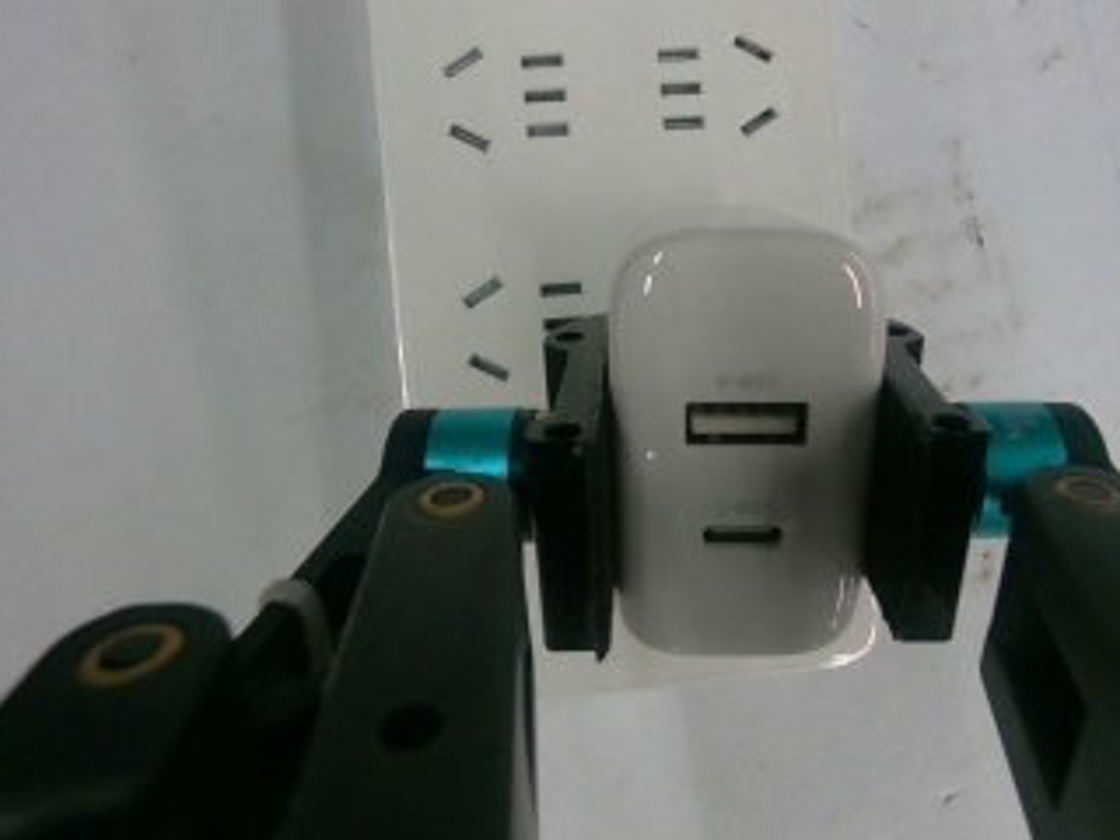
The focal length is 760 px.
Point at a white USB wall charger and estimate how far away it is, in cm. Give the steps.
Pixel: (743, 323)
Opposite edges: (747, 222), (747, 652)
Size in the image = 652 - 222 = 430 px
Actual size ≈ 5.7 cm
Distance from the camera = focal length · actual size / size in the image = 760 · 5.7 / 430 = 10.1 cm
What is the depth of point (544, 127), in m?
0.14
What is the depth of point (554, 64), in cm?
13.9
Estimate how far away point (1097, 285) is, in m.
0.18
